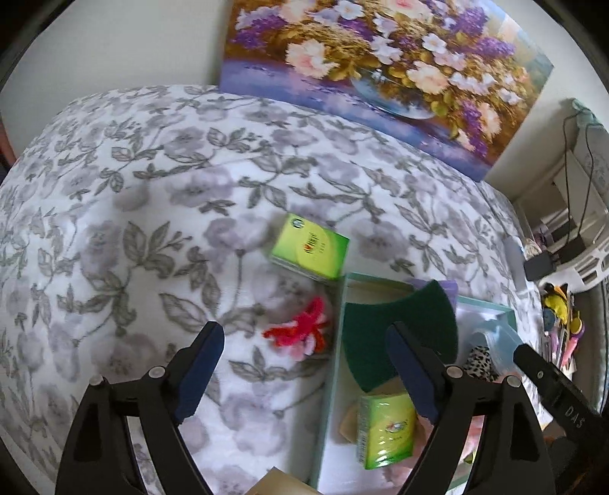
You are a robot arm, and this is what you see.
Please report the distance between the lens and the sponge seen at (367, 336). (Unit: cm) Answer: 17.2 centimetres.
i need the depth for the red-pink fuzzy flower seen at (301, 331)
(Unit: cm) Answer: 17.5 centimetres.
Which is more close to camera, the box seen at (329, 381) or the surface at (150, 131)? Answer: The box seen at (329, 381).
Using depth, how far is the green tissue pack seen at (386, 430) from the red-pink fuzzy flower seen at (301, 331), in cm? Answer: 10.7 centimetres.
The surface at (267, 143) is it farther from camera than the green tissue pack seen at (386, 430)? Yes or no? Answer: Yes.
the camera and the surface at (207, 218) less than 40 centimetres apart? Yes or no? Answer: Yes.
